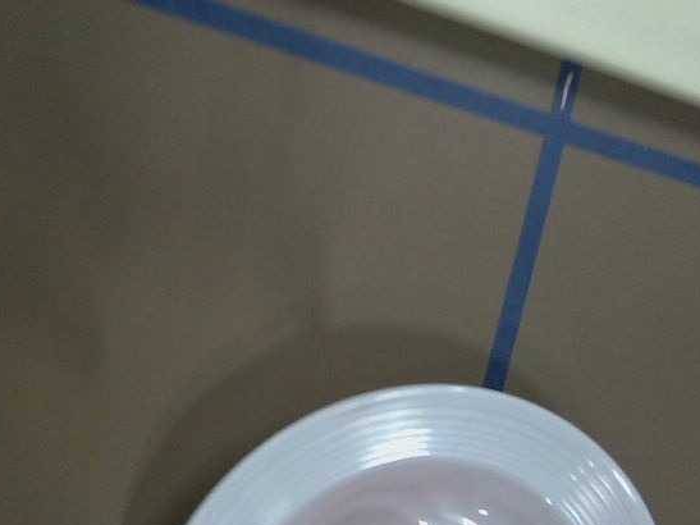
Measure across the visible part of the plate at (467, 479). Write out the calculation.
Real size ≈ 17.4 cm
Edge pixels: (205, 499), (641, 499)
Apparent size = 641 - 205 = 436 px
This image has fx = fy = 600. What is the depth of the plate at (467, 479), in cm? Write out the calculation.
Distance from the camera = focal length · real size / apparent size = 600 · 17.4 / 436 = 23.9 cm
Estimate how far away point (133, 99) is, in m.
0.232
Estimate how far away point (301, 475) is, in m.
0.219
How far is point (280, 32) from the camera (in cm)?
24.0
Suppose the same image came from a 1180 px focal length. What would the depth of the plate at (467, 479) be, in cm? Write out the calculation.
Distance from the camera = focal length · real size / apparent size = 1180 · 17.4 / 436 = 47.1 cm
